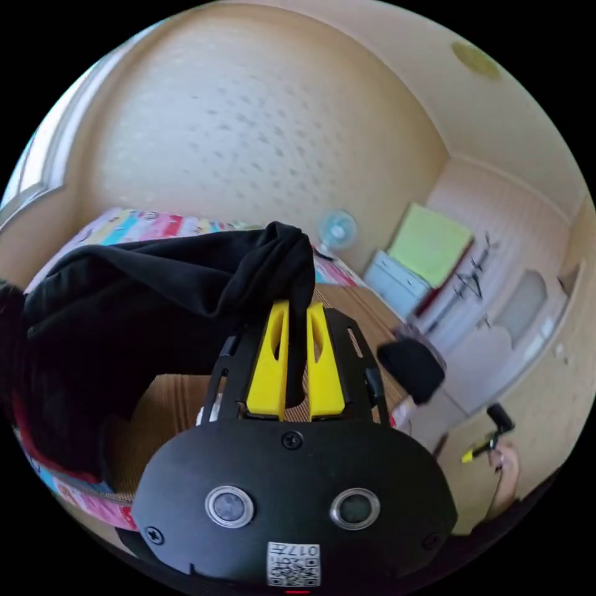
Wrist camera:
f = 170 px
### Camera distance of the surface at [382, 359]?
762 mm.

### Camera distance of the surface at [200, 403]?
331 mm.

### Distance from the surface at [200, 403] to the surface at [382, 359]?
759 mm.

